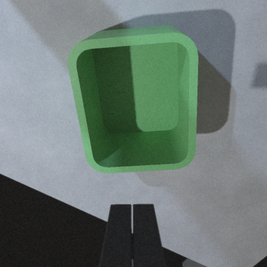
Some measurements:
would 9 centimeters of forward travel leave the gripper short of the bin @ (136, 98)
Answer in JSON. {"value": true}
